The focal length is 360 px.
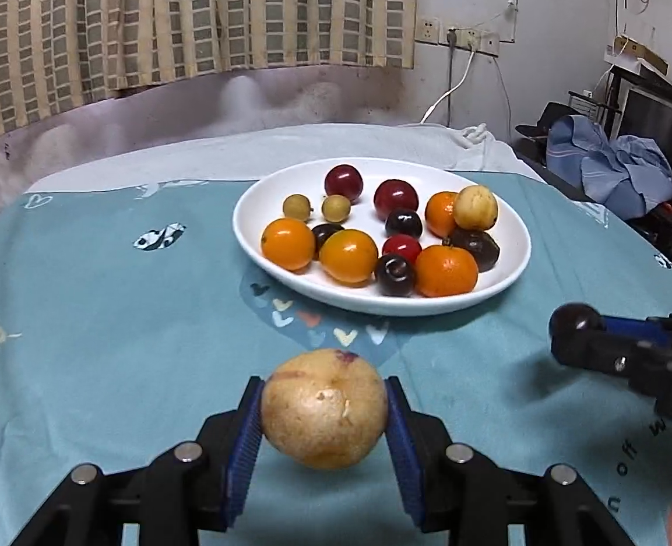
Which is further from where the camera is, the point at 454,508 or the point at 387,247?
the point at 387,247

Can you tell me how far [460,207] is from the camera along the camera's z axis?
26.7 centimetres

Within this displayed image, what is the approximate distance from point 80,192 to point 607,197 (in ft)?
3.960

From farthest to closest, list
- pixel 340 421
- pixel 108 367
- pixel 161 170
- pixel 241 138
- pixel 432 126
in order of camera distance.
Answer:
pixel 432 126
pixel 241 138
pixel 161 170
pixel 108 367
pixel 340 421

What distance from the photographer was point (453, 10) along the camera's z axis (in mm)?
902

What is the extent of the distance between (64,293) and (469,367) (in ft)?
1.053

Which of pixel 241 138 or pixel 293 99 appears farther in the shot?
pixel 293 99

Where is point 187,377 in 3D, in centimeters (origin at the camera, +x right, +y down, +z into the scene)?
(-8.7, 6.1, 19.2)

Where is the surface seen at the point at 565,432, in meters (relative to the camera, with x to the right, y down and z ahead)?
(0.135, 0.090, 0.162)

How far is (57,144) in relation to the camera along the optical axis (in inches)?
31.70

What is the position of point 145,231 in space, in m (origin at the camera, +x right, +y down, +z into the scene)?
(-0.187, -0.044, 0.317)

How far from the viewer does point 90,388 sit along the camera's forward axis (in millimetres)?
176

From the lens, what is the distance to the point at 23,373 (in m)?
0.171

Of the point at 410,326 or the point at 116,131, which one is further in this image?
the point at 116,131

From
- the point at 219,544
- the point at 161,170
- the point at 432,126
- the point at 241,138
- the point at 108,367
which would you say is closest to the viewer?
the point at 219,544

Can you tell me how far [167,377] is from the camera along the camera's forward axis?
191 millimetres

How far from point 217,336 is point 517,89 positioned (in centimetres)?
138.4

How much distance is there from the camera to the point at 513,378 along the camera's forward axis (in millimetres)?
196

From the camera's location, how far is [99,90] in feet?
2.192

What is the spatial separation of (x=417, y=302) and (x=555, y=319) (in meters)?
0.079

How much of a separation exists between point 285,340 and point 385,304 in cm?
6.6

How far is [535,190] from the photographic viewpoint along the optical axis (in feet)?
1.258

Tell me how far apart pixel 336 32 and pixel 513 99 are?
2.483ft
